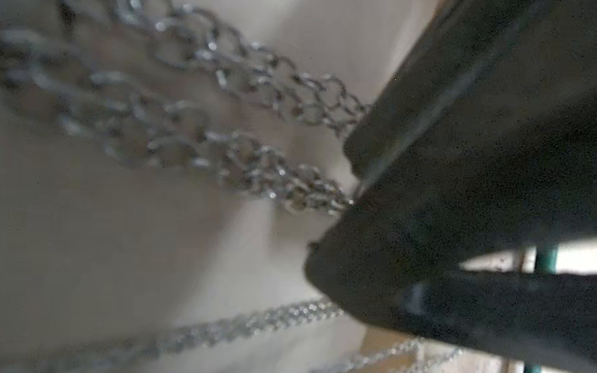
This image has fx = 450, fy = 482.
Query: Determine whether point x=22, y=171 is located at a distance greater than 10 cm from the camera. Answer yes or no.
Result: no
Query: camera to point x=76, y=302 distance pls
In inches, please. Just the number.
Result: 2.3
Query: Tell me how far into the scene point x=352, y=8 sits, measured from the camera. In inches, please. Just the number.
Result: 3.3
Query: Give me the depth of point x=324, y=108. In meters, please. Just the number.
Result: 0.080
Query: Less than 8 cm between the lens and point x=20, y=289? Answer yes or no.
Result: yes
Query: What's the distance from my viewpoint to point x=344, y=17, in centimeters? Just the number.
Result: 8.2
